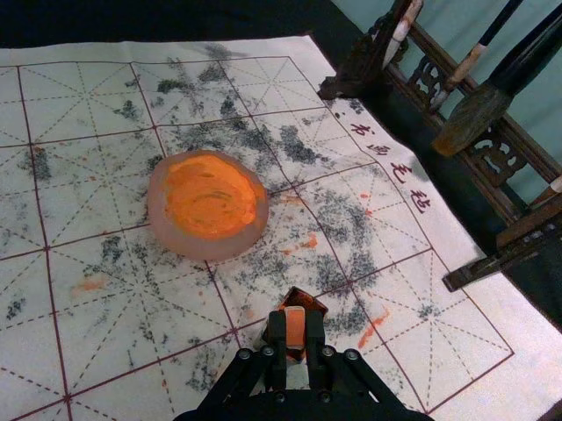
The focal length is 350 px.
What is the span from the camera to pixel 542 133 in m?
0.362

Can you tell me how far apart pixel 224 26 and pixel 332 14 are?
0.197 metres

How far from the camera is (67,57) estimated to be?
342 mm

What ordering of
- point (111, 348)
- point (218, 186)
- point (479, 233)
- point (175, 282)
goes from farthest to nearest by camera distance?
1. point (479, 233)
2. point (218, 186)
3. point (175, 282)
4. point (111, 348)

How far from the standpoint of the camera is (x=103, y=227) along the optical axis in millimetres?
251

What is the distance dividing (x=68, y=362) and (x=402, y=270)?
24.7 centimetres

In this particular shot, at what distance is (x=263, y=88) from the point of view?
393 mm

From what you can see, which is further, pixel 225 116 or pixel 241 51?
pixel 241 51

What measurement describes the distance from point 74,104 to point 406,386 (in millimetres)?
356

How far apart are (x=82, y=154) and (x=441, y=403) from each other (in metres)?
0.329

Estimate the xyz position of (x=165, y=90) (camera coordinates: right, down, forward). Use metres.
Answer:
(-0.115, -0.122, 0.350)

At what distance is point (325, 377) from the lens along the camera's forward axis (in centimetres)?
13.3

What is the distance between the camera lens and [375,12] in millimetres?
510

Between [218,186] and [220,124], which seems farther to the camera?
[220,124]

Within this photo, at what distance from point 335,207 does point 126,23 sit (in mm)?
328

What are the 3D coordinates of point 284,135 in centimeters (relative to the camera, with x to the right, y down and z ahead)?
(0.6, -7.7, 35.5)

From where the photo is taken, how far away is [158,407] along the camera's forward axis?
19.5cm

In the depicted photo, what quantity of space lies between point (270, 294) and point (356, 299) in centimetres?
6.8

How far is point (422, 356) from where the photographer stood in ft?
0.822

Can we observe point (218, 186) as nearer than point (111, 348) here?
No

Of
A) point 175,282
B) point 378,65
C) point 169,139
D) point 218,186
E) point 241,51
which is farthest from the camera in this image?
point 241,51

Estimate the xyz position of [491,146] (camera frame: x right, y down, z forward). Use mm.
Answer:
(185, -56, 299)

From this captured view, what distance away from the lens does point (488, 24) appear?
386 mm
